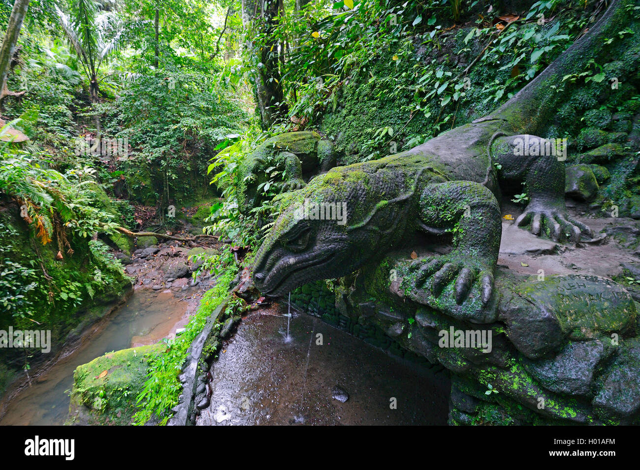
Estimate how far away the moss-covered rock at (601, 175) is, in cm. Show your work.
Endpoints: (591, 164), (601, 184)
Actual size ~ 25.9 cm
Size in pixels = sqrt((601 - 591)**2 + (184 - 164)**2) = 22 px
Focal length ~ 290 px
Distance = focal length * actual size / size in pixels = 290 * 25.9 / 22 = 341.4 cm
